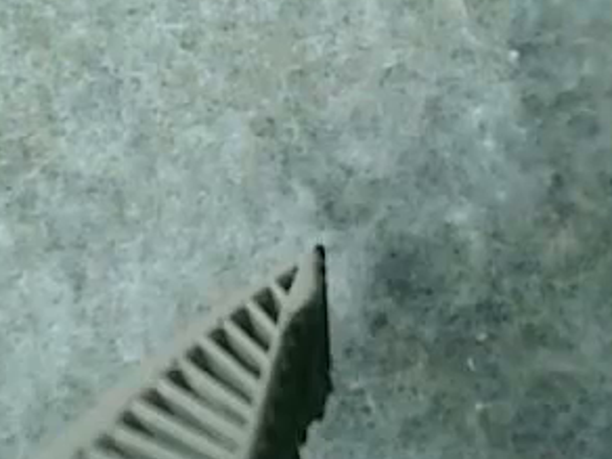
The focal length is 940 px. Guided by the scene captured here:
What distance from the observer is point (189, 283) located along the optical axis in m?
0.172

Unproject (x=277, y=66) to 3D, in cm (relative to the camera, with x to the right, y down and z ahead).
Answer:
(-0.5, -3.0, 17.3)

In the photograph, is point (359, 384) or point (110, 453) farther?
point (359, 384)

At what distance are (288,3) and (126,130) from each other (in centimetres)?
3.8

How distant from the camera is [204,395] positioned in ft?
0.357

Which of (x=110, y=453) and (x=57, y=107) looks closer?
(x=110, y=453)

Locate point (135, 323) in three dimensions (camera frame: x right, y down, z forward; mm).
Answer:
(-29, 16, 173)

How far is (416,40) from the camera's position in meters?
0.168

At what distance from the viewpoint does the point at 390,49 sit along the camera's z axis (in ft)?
0.555

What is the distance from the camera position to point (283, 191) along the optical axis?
0.559ft

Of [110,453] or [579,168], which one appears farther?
[579,168]

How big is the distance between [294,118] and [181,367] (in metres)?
0.070

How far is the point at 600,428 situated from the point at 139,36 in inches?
4.26

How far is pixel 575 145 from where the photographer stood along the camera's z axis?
6.27 inches

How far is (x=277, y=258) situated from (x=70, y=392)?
1.67 inches

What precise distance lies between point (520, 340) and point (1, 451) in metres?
0.092

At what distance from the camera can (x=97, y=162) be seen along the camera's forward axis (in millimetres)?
179

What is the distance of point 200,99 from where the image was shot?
176 millimetres

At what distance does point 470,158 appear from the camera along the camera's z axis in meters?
0.163

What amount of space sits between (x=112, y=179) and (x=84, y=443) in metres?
0.083

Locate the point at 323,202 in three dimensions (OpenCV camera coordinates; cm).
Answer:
(0.3, -0.5, 16.8)
